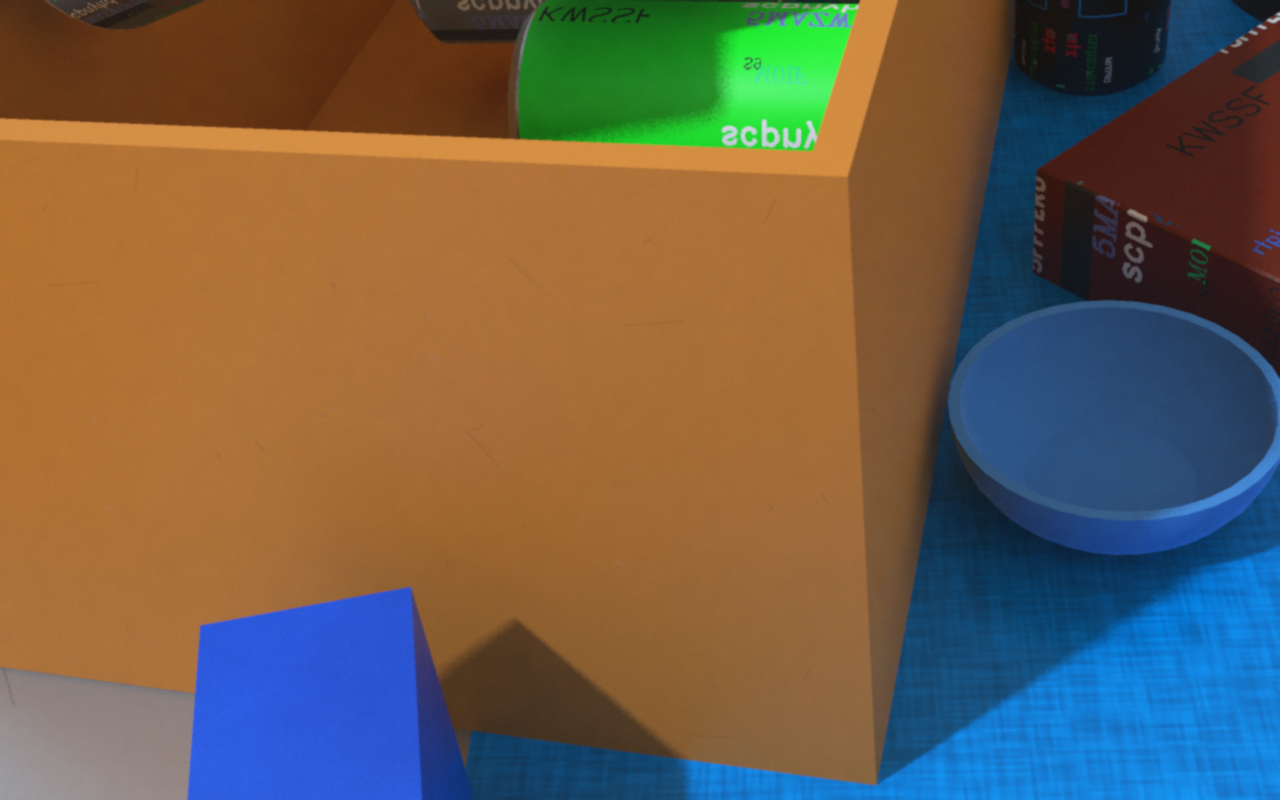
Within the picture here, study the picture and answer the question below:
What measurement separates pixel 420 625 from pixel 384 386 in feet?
0.181

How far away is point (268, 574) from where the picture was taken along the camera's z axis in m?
0.410

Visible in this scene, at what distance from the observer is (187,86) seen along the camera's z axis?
1.867 ft

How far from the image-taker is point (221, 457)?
1.264 ft

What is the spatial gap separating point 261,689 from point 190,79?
280 millimetres

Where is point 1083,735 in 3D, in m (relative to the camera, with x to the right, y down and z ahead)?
(0.104, 0.079, 0.409)

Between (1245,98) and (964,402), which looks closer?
(964,402)

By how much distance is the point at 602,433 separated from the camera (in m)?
0.350

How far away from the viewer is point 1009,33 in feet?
2.055

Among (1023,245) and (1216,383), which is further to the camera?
(1023,245)

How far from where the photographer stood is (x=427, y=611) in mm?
404

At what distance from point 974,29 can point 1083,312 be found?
87 mm

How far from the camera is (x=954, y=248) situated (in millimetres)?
488

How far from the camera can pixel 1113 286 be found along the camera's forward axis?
0.515 m

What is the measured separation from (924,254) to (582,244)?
12.5 cm

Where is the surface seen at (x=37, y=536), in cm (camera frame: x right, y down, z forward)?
(-14.6, 3.3, 42.3)

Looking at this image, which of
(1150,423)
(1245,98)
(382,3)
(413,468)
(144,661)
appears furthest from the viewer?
(382,3)

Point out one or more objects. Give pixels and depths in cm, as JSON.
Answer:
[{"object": "bowl", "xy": [1116, 424], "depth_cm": 48.1}]
